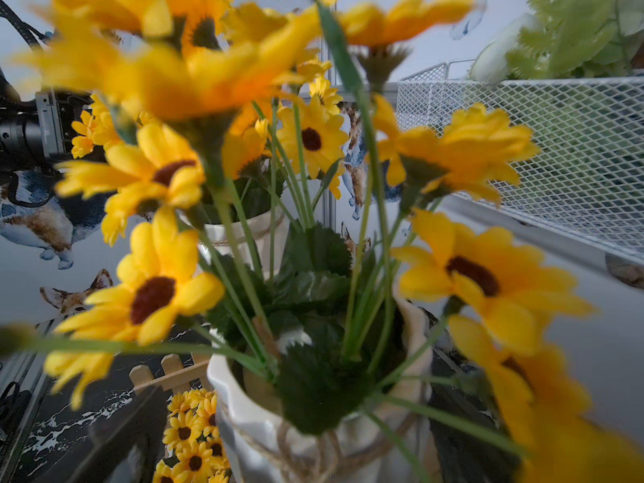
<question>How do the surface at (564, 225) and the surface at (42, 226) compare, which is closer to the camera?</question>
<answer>the surface at (564, 225)</answer>
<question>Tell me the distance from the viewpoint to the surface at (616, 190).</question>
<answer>211 millimeters</answer>
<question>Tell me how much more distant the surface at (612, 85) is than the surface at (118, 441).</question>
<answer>130 millimeters</answer>
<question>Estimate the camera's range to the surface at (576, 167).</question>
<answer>222 millimeters</answer>
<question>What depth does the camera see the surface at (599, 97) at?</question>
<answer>201 millimeters</answer>
